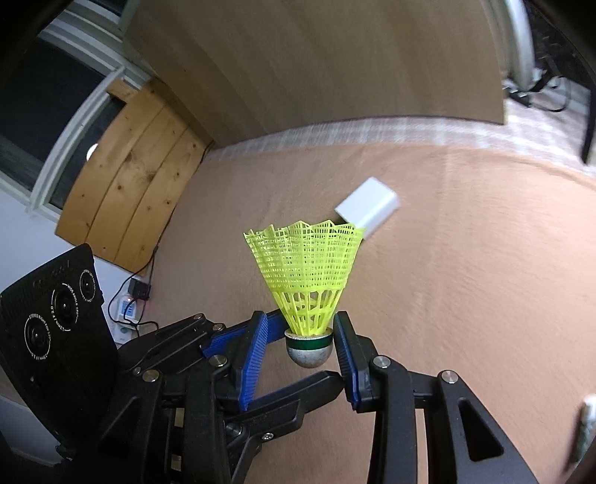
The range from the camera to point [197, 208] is 0.42m.
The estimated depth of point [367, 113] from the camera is 0.24m.
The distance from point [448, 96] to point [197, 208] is 0.45m.
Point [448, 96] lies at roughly 0.16m from the camera.
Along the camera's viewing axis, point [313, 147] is 0.28m out.
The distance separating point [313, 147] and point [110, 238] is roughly 0.49m.
